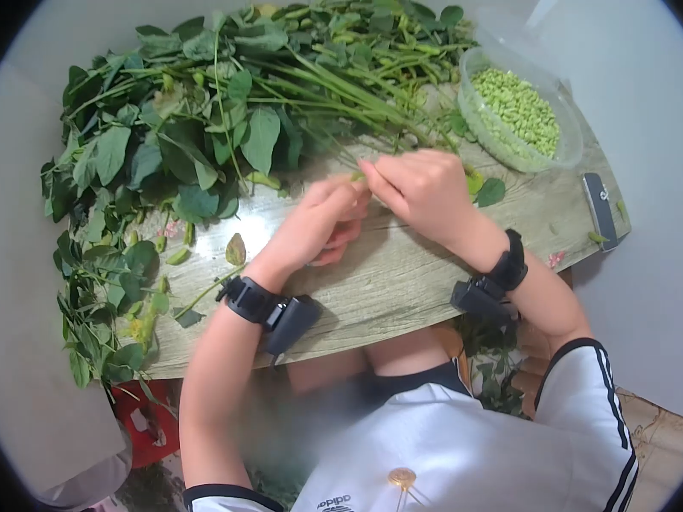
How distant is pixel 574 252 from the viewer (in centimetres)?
29.1

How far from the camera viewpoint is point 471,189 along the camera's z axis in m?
0.310

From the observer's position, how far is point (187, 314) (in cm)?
29.3

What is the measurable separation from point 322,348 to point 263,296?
0.096 metres

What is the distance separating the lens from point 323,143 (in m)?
0.300

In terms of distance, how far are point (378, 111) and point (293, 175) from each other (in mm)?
130

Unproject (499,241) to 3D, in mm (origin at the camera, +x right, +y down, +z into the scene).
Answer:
(158, -14, 228)

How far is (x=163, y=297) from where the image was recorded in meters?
0.294

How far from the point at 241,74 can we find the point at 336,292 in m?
0.286

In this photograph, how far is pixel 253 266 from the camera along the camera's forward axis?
0.243m

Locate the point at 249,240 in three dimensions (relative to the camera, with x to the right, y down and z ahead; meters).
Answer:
(-0.114, -0.019, 0.311)

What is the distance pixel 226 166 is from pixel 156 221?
0.138 metres

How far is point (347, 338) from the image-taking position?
0.935 feet

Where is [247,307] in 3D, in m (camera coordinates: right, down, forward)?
(-0.089, 0.048, 0.233)

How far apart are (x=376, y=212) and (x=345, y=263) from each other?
0.070 meters

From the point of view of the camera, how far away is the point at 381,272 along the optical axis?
0.297 meters

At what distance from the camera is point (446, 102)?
1.064ft

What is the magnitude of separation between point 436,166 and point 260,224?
21.5cm
